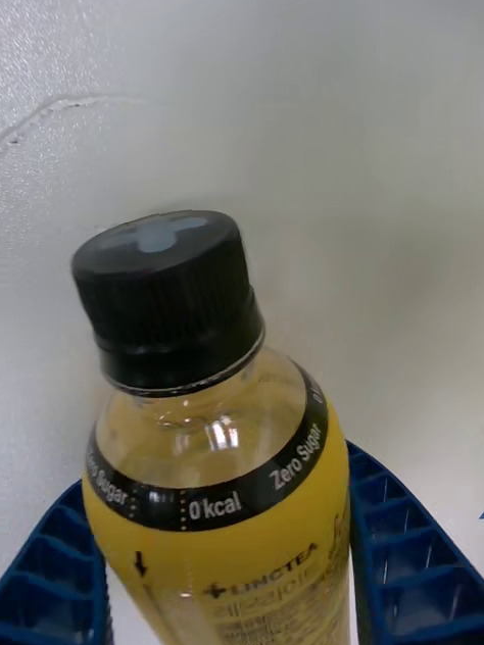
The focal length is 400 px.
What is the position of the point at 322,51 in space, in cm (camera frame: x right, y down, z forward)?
(1.9, -6.3, 9.2)

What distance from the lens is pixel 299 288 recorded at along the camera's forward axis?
12.2 cm

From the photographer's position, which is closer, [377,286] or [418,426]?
[377,286]

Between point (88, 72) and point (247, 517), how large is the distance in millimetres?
96

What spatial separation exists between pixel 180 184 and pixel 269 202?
0.078 feet

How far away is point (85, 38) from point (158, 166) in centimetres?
2.8

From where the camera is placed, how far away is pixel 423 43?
0.319 ft

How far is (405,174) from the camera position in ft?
0.370

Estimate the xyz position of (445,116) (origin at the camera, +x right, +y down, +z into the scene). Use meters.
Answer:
(0.055, -0.056, 0.108)

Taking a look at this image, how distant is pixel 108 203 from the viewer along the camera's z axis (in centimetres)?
9.5

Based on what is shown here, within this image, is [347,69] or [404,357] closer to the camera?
[347,69]

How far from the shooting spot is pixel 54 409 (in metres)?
0.118

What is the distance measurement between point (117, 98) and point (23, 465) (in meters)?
0.110

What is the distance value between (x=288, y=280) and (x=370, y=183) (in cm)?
3.5

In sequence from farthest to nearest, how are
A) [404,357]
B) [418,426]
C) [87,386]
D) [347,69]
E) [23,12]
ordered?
[418,426]
[404,357]
[87,386]
[347,69]
[23,12]

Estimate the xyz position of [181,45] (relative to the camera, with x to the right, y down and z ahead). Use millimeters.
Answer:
(-13, -59, 84)

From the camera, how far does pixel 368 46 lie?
9.4cm

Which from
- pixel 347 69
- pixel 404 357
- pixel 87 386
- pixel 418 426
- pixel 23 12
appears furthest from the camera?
pixel 418 426

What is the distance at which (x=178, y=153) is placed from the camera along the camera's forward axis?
94 millimetres

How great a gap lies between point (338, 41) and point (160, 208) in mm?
57

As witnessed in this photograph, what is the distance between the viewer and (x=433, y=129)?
10.9 centimetres

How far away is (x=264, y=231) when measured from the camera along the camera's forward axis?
0.110 meters
